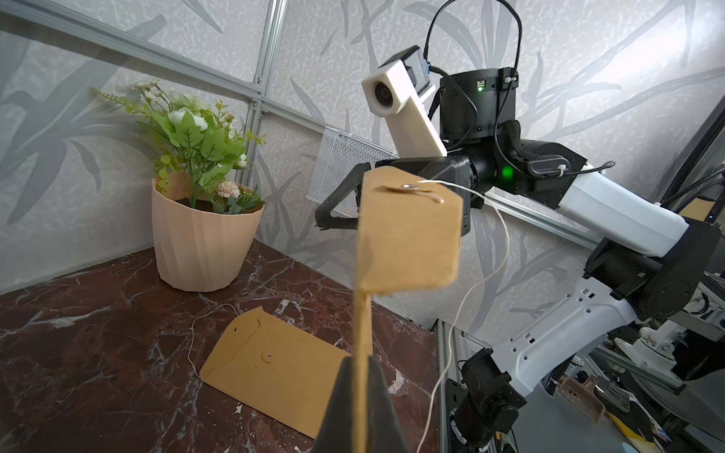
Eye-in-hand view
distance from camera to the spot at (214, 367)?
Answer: 40.5 centimetres
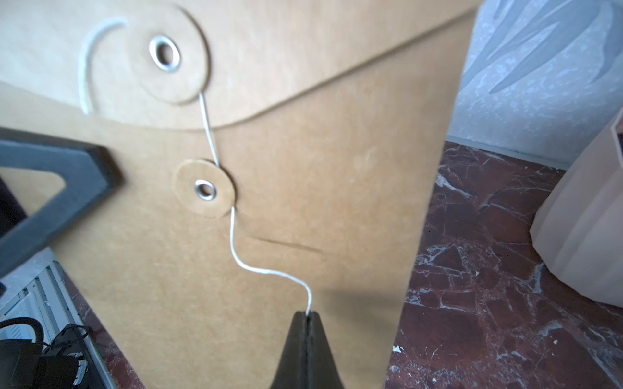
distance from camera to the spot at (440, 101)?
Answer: 6.7 centimetres
